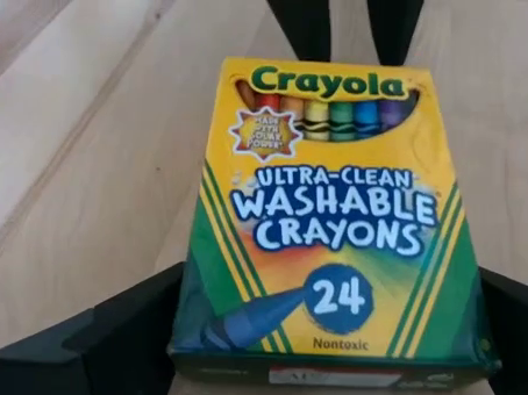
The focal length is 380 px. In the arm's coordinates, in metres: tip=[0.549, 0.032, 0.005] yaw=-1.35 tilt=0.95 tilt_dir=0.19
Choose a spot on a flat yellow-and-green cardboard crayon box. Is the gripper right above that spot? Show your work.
Flat yellow-and-green cardboard crayon box: pixel (332, 215)
Spot straight below the gripper: (322, 274)
Error right in the image: about 0.001 m
Error up in the image: about 0.007 m
Image right, in the arm's axes = (cos(yaw), sin(yaw)) = (cos(-1.35), sin(-1.35)) = (0.219, -0.976)
Image up, in the arm's axes = (-sin(yaw), cos(yaw)) = (0.976, 0.219)
Move = error right * image right + error up * image up = 0.001 * (0.219, -0.976) + 0.007 * (0.976, 0.219) = (0.007, 0.001) m
New position = tip + move = (0.549, 0.032) + (0.007, 0.001) = (0.556, 0.033) m
Distance to move = sqrt(0.007^2 + 0.001^2) = 0.007 m
Lined up (within 0.02 m)? 0.007 < 0.02, so yes
